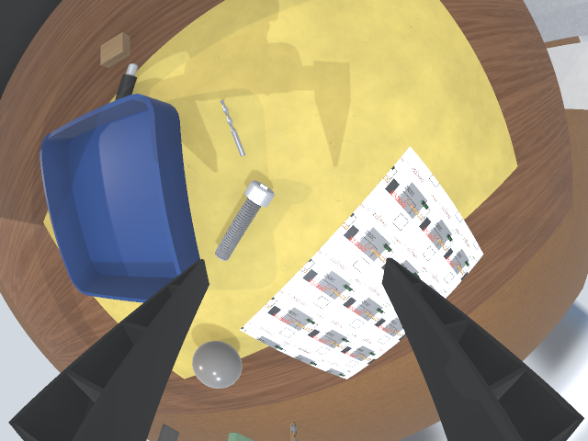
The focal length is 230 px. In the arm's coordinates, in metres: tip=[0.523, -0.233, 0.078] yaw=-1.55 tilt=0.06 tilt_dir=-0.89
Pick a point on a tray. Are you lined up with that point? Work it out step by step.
Tray: pixel (120, 198)
Where the gripper would land: (290, 216)
Offset right in the picture ≈ -0.192 m
Offset up in the picture ≈ 0.029 m
Picture right, in the arm's axes = (cos(yaw), sin(yaw)) = (cos(-1.55), sin(-1.55)) = (0.021, -1.000)
Picture up, in the arm's axes = (-sin(yaw), cos(yaw)) = (1.000, 0.021)
Move = offset right · picture right + offset up · picture up = -0.192 · (0.021, -1.000) + 0.029 · (1.000, 0.021) = (0.025, 0.193) m
Goal = tip + move = (0.523, -0.233) + (0.025, 0.193) = (0.548, -0.040) m
Length of the move = √(0.025² + 0.193²) = 0.195 m
Lined up (within 0.02 m)? 0.195 ≥ 0.02, so no
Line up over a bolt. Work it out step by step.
Bolt: pixel (244, 218)
Where the gripper would land: (290, 216)
Offset right in the picture ≈ -0.042 m
Offset up in the picture ≈ 0.006 m
Picture right, in the arm's axes = (cos(yaw), sin(yaw)) = (cos(-1.55), sin(-1.55)) = (0.021, -1.000)
Picture up, in the arm's axes = (-sin(yaw), cos(yaw)) = (1.000, 0.021)
Move = offset right · picture right + offset up · picture up = -0.042 · (0.021, -1.000) + 0.006 · (1.000, 0.021) = (0.005, 0.042) m
Goal = tip + move = (0.523, -0.233) + (0.005, 0.042) = (0.528, -0.191) m
Length of the move = √(0.005² + 0.042²) = 0.042 m
Lined up already (within 0.02 m)? 0.042 ≥ 0.02, so no
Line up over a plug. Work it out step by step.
Plug: pixel (127, 82)
Where the gripper would land: (290, 216)
Offset right in the picture ≈ -0.164 m
Offset up in the picture ≈ 0.153 m
Picture right, in the arm's axes = (cos(yaw), sin(yaw)) = (cos(-1.55), sin(-1.55)) = (0.021, -1.000)
Picture up, in the arm's axes = (-sin(yaw), cos(yaw)) = (1.000, 0.021)
Move = offset right · picture right + offset up · picture up = -0.164 · (0.021, -1.000) + 0.153 · (1.000, 0.021) = (0.150, 0.167) m
Goal = tip + move = (0.523, -0.233) + (0.150, 0.167) = (0.673, -0.066) m
Length of the move = √(0.150² + 0.167²) = 0.224 m
Lined up already (within 0.02 m)? 0.224 ≥ 0.02, so no
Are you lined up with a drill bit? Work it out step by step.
Drill bit: pixel (232, 130)
Where the gripper would land: (290, 216)
Offset right in the picture ≈ -0.051 m
Offset up in the picture ≈ 0.087 m
Picture right, in the arm's axes = (cos(yaw), sin(yaw)) = (cos(-1.55), sin(-1.55)) = (0.021, -1.000)
Picture up, in the arm's axes = (-sin(yaw), cos(yaw)) = (1.000, 0.021)
Move = offset right · picture right + offset up · picture up = -0.051 · (0.021, -1.000) + 0.087 · (1.000, 0.021) = (0.086, 0.053) m
Goal = tip + move = (0.523, -0.233) + (0.086, 0.053) = (0.609, -0.180) m
Length of the move = √(0.086² + 0.053²) = 0.101 m
Lined up (within 0.02 m)? 0.101 ≥ 0.02, so no
